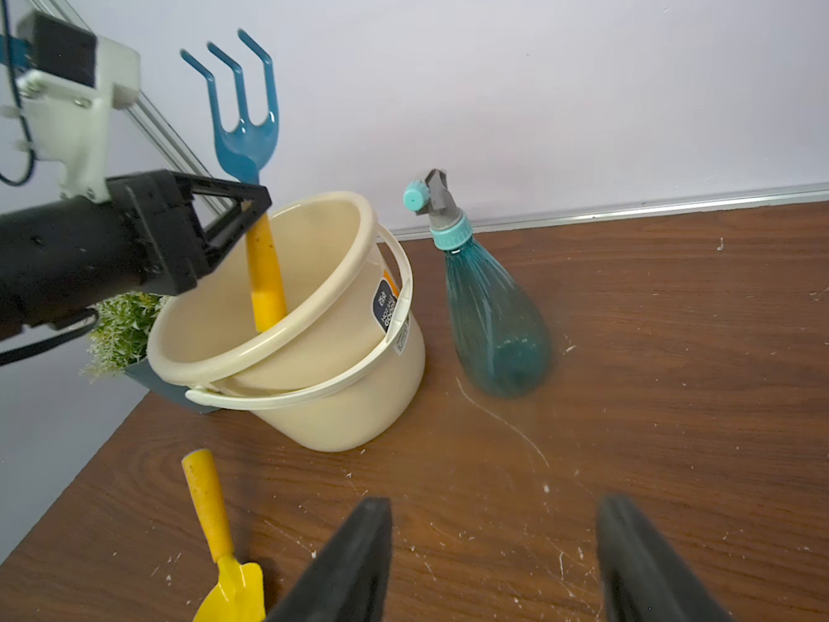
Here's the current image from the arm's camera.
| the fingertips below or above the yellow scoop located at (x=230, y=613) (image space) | above |
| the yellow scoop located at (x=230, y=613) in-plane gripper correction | left 216 mm, then down 316 mm |
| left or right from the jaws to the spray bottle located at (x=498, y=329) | right |
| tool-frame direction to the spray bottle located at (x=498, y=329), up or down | down |
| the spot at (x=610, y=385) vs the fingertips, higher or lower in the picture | higher |
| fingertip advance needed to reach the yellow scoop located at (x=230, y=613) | 139 mm |
